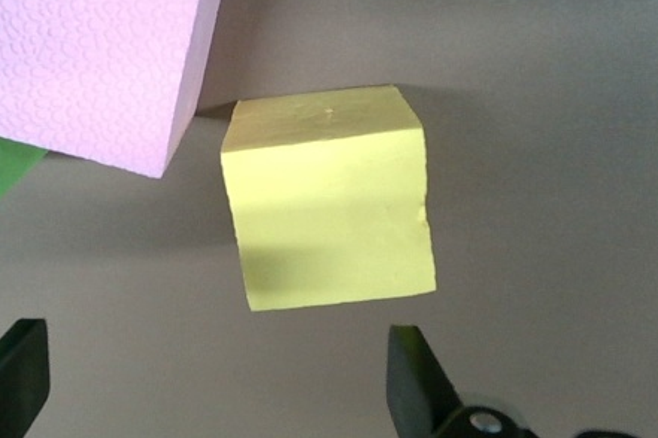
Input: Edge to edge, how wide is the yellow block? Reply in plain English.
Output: It measures about 2.4 in.
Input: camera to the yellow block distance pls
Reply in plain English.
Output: Maybe 7.0 in.
